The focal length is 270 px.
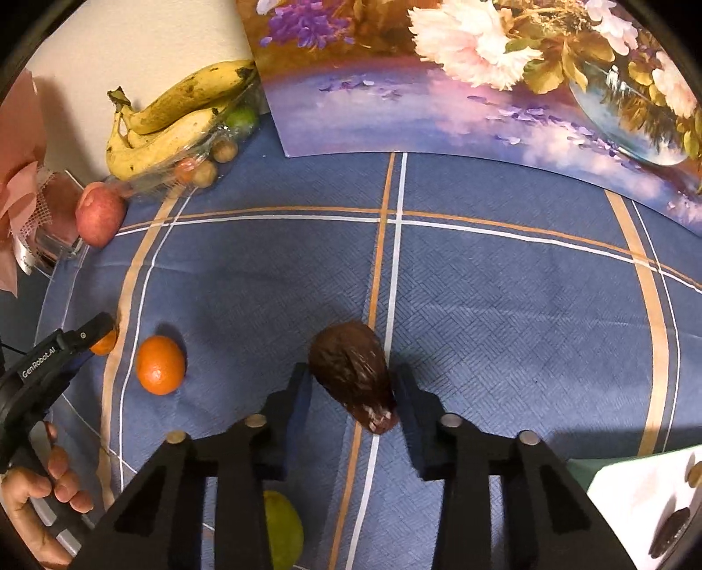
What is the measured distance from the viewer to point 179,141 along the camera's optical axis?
0.169 metres

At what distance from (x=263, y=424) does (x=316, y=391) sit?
0.203ft

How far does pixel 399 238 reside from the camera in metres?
0.155

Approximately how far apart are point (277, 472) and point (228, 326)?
0.113 m

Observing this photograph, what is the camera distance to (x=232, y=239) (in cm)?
18.0

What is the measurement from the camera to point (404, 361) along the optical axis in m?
0.131

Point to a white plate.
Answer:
(645, 496)

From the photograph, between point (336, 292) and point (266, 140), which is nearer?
point (336, 292)

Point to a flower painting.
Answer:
(483,79)

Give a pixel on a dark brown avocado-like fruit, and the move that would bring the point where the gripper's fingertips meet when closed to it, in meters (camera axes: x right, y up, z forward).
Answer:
(351, 376), offset (0.000, 0.005, -0.020)

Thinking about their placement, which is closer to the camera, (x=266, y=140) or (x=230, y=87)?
(x=230, y=87)

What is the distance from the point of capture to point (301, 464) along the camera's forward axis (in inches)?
4.84

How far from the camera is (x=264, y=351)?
0.147 m

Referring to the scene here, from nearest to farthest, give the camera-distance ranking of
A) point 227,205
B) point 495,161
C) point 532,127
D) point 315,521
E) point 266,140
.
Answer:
point 315,521 → point 532,127 → point 495,161 → point 227,205 → point 266,140

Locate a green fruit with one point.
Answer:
[283, 531]

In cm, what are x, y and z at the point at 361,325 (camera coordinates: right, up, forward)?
(0.5, -1.1, 12.2)

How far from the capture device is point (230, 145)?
0.676 ft

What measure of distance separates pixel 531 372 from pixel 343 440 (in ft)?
0.342

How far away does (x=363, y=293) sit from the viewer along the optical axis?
5.79 inches

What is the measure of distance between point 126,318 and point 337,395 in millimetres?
210

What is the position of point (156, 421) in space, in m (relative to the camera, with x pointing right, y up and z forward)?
(-0.141, -0.087, 0.144)
